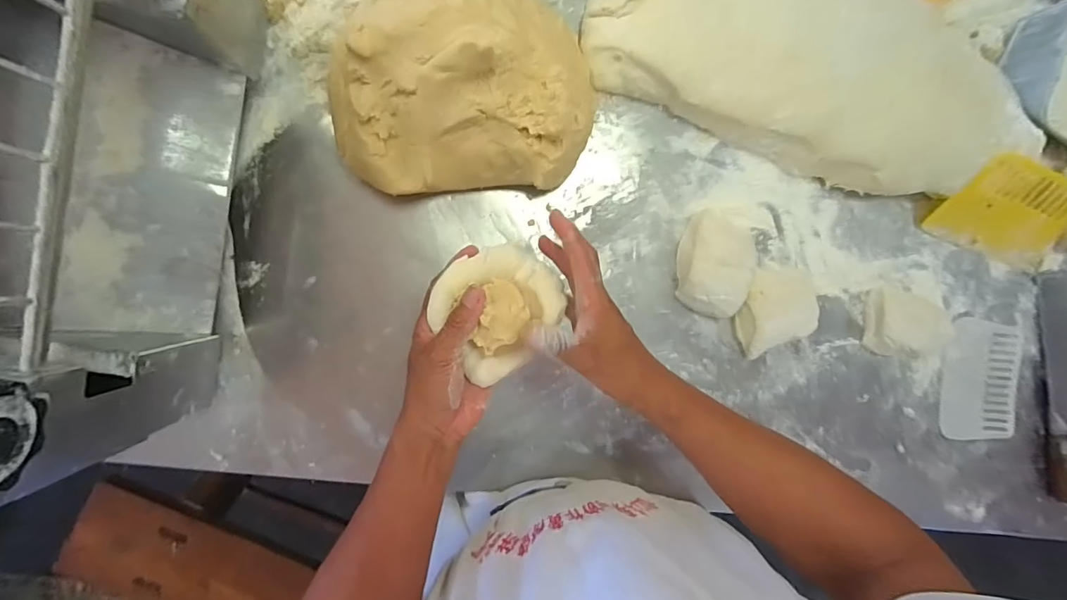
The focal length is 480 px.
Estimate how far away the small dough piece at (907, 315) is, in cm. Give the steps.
Opposite edges: (863, 323), (952, 324)
Real size ≈ 11.7 cm
Apparent size = √((952 - 863)² + (324 - 323)²) = 89 px
Depth = focal length · real size / apparent size = 480 · 11.7 / 89 = 63.1 cm
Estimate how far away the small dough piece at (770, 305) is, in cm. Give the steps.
Opposite edges: (762, 265), (762, 354)
Real size ≈ 11.2 cm
Apparent size = 354 - 265 = 89 px
Depth = focal length · real size / apparent size = 480 · 11.2 / 89 = 60.4 cm
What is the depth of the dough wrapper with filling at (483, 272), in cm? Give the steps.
Opposite edges: (433, 332), (552, 269)
Real size ≈ 11.7 cm
Apparent size = √((552 - 433)² + (332 - 269)²) = 135 px
Depth = focal length · real size / apparent size = 480 · 11.7 / 135 = 41.6 cm
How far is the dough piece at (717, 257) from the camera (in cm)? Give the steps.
Opposite edges: (715, 208), (715, 318)
Real size ≈ 13.2 cm
Apparent size = 318 - 208 = 110 px
Depth = focal length · real size / apparent size = 480 · 13.2 / 110 = 57.6 cm
